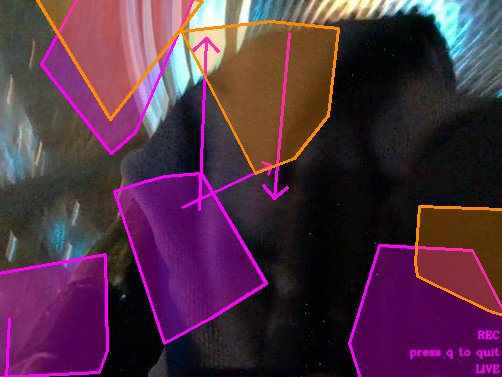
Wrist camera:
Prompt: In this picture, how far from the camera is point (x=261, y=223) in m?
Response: 0.065 metres

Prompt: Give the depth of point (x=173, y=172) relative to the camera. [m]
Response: 0.066 metres

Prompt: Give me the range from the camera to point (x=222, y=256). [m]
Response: 0.063 metres

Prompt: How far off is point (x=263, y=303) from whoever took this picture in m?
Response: 0.061 metres

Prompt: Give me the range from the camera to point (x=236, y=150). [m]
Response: 0.068 metres

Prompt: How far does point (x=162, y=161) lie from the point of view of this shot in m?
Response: 0.067 metres

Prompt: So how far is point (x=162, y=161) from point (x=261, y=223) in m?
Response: 0.024 metres

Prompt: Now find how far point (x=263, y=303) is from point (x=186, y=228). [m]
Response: 0.021 metres

